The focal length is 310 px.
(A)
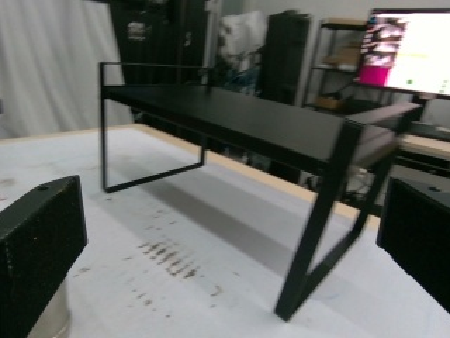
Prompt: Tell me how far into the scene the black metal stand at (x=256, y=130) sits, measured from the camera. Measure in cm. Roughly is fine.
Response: roughly 28 cm

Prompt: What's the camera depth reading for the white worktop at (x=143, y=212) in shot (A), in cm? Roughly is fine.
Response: roughly 40 cm

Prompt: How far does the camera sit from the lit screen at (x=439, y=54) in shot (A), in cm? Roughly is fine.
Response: roughly 138 cm

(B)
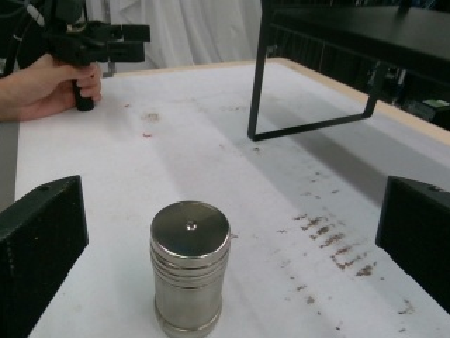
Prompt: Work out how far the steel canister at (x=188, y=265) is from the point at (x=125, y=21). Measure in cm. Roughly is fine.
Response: roughly 181 cm

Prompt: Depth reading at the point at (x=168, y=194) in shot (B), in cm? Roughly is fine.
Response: roughly 29 cm

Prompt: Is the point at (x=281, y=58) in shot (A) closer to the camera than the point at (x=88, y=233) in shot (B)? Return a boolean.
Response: false

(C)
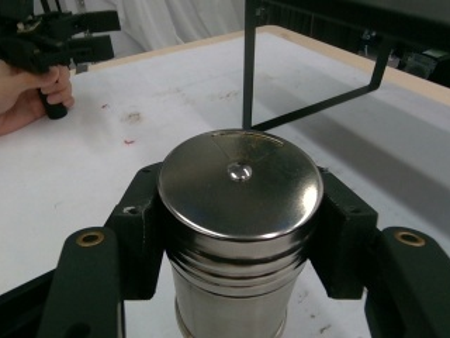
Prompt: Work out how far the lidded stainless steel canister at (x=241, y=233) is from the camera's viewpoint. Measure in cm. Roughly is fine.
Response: roughly 6 cm

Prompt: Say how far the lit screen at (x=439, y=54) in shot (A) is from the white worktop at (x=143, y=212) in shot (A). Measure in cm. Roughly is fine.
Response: roughly 152 cm

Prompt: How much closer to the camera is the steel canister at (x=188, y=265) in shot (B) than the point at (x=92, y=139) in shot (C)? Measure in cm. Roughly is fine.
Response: 20 cm

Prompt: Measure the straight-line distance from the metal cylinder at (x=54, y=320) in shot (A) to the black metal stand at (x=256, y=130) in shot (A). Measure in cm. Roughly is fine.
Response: roughly 22 cm

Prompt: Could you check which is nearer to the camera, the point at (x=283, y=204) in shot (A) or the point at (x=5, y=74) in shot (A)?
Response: the point at (x=283, y=204) in shot (A)

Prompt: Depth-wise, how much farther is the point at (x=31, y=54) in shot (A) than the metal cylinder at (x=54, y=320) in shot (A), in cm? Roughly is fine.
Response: roughly 137 cm

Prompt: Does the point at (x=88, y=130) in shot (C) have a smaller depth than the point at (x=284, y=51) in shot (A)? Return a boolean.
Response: true

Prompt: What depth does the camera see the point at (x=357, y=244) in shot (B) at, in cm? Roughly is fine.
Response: roughly 26 cm

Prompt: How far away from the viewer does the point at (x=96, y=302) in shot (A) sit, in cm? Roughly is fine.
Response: roughly 25 cm

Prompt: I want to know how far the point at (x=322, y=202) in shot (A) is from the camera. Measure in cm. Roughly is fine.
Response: roughly 23 cm

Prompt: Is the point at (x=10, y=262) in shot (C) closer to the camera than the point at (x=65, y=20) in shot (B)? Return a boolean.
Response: true

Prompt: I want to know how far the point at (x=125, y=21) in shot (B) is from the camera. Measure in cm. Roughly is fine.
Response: roughly 164 cm

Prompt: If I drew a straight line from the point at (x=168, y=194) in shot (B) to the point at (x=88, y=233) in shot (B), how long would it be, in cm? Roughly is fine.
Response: roughly 8 cm

